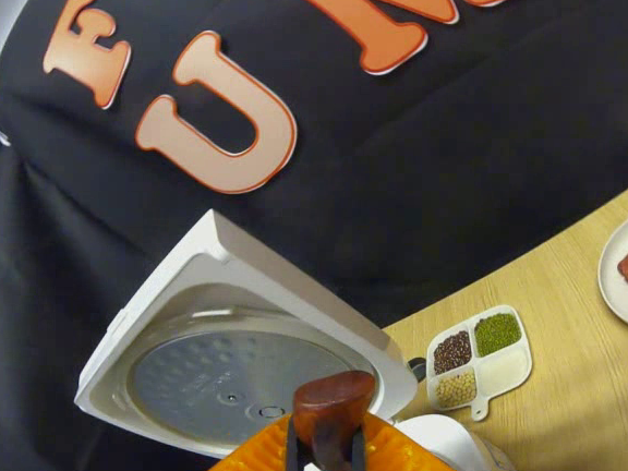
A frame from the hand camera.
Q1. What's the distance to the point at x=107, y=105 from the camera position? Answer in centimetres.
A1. About 62.3 cm.

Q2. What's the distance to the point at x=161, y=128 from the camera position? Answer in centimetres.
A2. About 64.6 cm.

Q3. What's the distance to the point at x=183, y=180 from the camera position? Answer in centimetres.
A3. About 71.8 cm.

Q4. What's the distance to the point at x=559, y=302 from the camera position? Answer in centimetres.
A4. About 40.6 cm.

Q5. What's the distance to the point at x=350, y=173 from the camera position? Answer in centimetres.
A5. About 63.3 cm.

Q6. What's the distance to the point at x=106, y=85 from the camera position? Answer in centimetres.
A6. About 59.1 cm.

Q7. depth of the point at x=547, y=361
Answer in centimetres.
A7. 34.8 cm or so.

